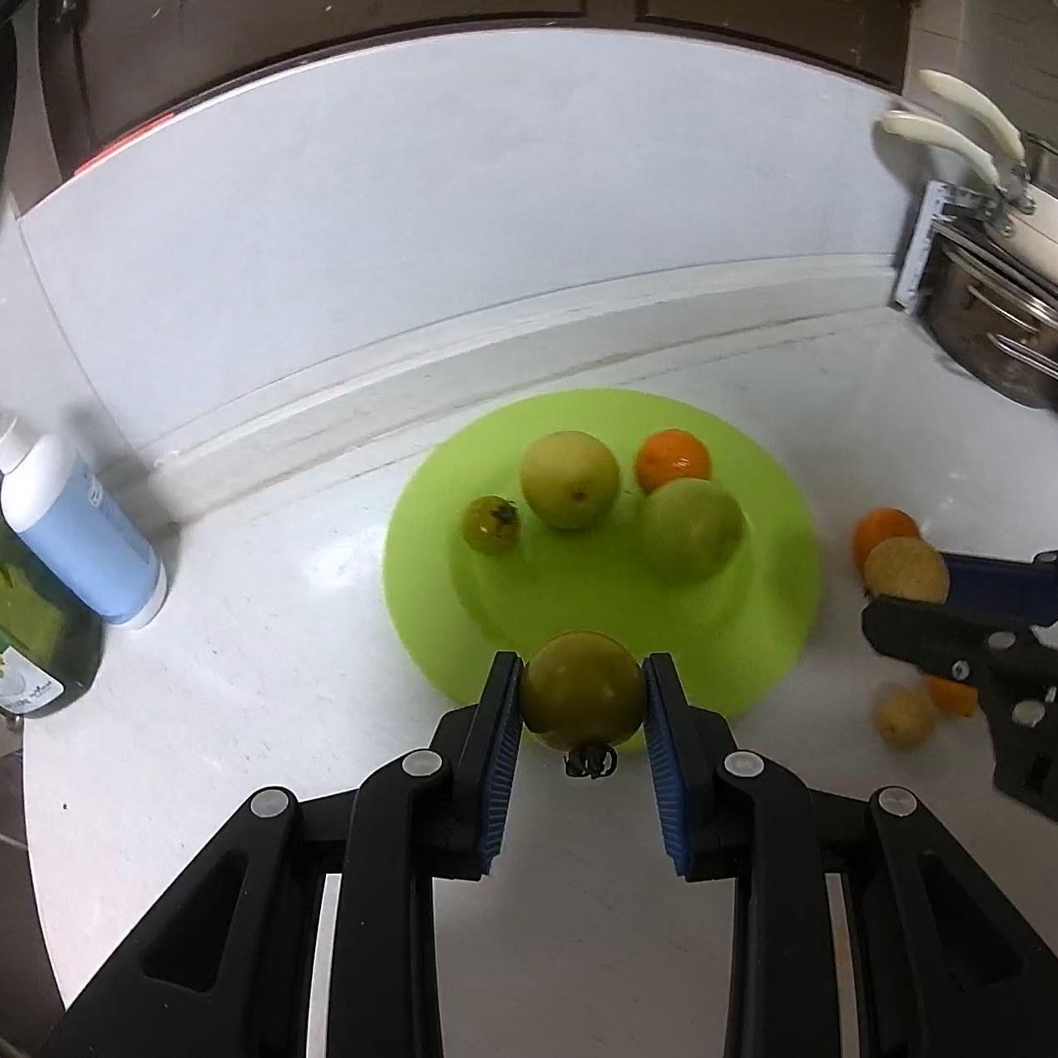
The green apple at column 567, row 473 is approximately 2in in width.
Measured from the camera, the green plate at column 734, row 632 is 9in away.
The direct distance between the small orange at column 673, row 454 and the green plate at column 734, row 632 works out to 4in.
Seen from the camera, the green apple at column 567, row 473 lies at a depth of 10in.
